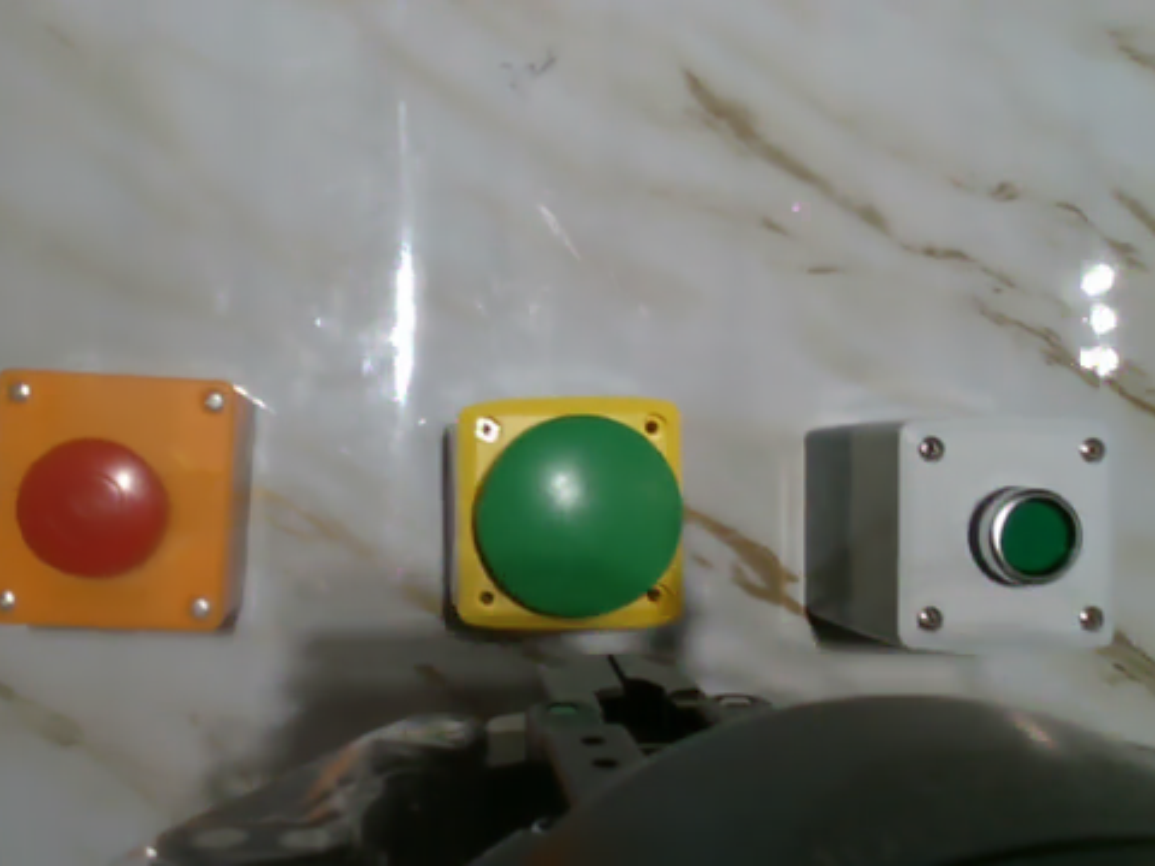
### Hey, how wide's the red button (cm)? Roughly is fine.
4 cm

